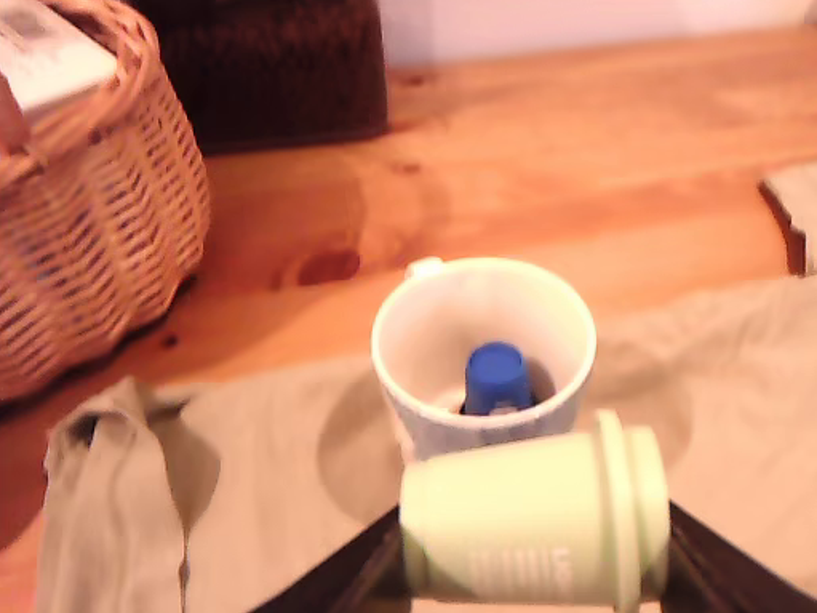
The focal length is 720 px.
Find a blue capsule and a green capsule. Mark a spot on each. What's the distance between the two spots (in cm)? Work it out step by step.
Blue capsule: pixel (498, 378), depth ≈ 28.2 cm
Green capsule: pixel (538, 519), depth ≈ 10.9 cm
Offset across the image ≈ 1.9 cm
Depth offset = 28.2 - 10.9 = 17.3 cm
Straight-line distance = √(offset across the image² + depth offset²) = √(1.9² + 17.3²) = 17.4 cm
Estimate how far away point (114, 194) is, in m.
0.305
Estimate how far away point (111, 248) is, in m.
0.311
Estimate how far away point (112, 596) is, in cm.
26.9
